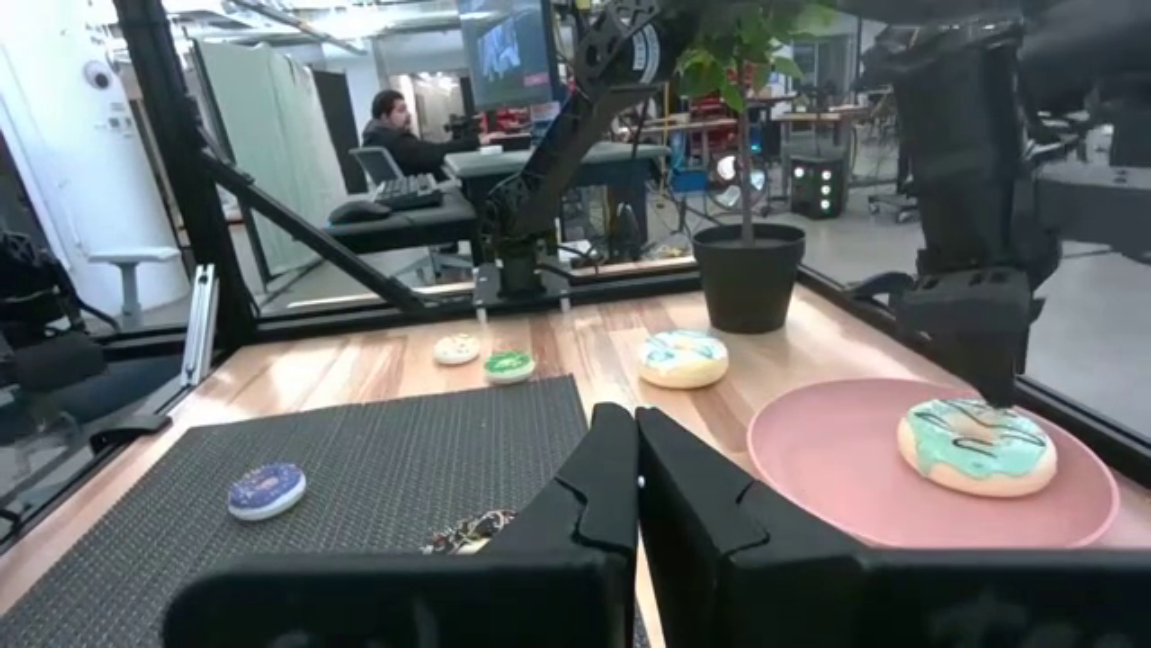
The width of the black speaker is 33.6 centimetres.
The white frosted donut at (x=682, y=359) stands 2.7 centimetres high.
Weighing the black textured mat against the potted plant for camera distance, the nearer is the black textured mat.
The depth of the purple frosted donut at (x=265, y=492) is 39.1 centimetres.
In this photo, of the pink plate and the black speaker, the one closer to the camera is the pink plate.
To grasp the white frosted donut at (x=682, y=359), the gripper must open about 7.5 centimetres.
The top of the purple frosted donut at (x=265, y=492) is 1.6 centimetres above the table.
